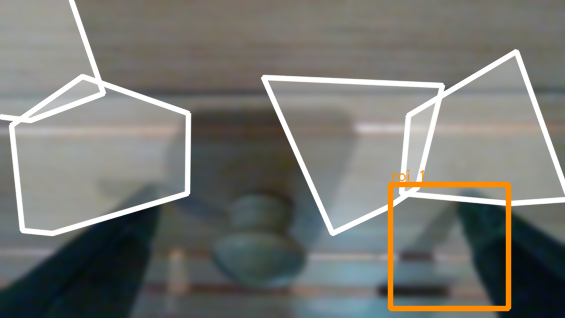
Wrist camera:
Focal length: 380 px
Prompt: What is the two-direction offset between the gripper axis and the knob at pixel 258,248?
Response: left 1.3 centimeters, then down 0.0 centimeters

